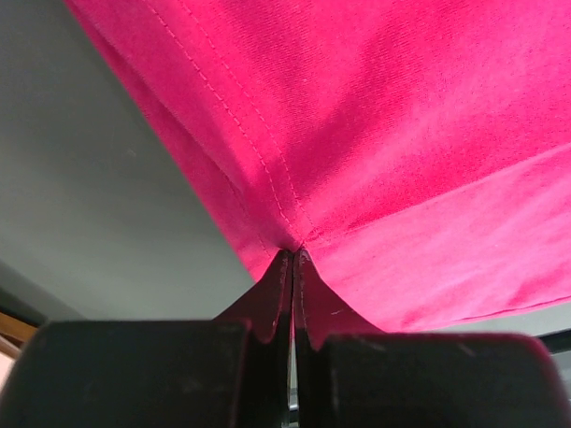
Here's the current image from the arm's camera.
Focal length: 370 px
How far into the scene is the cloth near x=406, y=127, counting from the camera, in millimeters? Approx. 117 mm
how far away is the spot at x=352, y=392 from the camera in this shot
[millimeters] Approx. 30 mm
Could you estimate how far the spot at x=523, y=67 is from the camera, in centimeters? Approx. 10.5 cm
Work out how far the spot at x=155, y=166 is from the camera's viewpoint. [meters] Approx. 0.128 m
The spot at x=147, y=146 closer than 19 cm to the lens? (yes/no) Yes
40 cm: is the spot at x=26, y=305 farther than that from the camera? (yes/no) No
